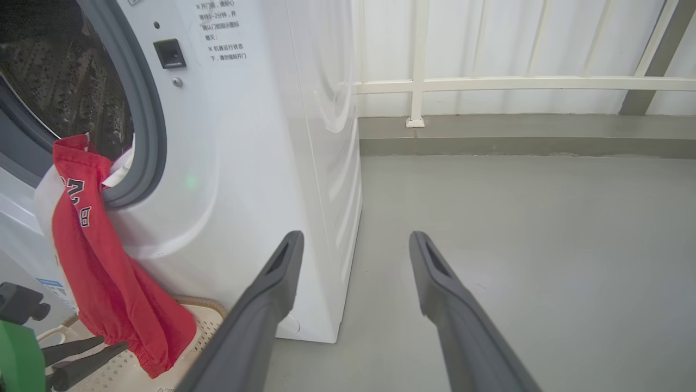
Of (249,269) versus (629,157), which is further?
(629,157)

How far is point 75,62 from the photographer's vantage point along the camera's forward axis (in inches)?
19.65

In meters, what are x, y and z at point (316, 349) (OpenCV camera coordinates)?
(-0.051, 0.231, 0.467)

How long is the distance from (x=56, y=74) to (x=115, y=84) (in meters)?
0.123

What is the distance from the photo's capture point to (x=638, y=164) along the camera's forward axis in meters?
0.828

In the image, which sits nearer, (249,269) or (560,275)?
(249,269)

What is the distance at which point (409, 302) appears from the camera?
1.728 ft

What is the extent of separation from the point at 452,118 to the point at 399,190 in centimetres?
48.7

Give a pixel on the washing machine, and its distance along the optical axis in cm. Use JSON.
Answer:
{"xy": [244, 163], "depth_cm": 25.2}

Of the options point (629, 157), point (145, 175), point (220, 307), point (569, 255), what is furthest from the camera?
point (629, 157)

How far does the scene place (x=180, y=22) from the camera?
0.203m

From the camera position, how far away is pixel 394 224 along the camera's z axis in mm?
707

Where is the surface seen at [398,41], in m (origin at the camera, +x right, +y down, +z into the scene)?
(0.187, -0.617, 0.930)

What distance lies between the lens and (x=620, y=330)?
441 mm

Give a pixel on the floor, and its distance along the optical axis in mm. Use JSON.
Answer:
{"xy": [516, 245], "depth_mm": 617}

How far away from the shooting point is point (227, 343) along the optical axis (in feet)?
0.198

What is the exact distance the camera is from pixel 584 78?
35.16 inches

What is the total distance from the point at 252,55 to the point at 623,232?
0.863 metres

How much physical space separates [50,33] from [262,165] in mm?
557
